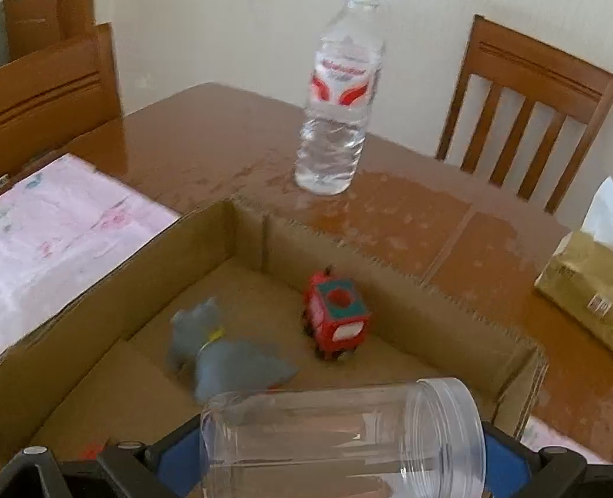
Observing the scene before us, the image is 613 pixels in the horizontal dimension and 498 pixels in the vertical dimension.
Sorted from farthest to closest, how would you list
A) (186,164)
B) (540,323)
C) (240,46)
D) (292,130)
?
(240,46), (292,130), (186,164), (540,323)

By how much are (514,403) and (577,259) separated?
193mm

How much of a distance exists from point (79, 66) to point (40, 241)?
30.6 centimetres

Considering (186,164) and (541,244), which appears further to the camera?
(186,164)

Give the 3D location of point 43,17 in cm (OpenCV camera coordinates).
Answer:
(-126.6, -116.4, 160.1)

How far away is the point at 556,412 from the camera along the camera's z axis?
0.918 feet

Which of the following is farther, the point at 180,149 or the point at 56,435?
the point at 180,149

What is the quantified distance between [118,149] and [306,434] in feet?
1.622

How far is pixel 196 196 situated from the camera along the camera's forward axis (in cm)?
44.0

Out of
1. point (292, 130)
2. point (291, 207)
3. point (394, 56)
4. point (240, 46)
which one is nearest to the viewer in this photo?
point (291, 207)

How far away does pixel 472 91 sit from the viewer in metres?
1.007

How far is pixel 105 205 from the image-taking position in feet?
1.351

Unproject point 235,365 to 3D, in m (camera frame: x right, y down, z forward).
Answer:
(-0.040, 0.063, 0.231)

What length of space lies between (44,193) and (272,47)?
1075 millimetres

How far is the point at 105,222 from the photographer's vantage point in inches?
15.47

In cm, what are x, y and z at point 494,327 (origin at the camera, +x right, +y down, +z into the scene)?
(11.5, 4.6, 24.7)

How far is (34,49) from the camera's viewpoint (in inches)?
69.63

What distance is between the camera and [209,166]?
0.484 meters

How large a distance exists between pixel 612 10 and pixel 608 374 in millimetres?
904

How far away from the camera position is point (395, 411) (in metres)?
0.119

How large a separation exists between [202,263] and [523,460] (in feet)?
0.909

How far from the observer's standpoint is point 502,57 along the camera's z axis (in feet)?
2.980
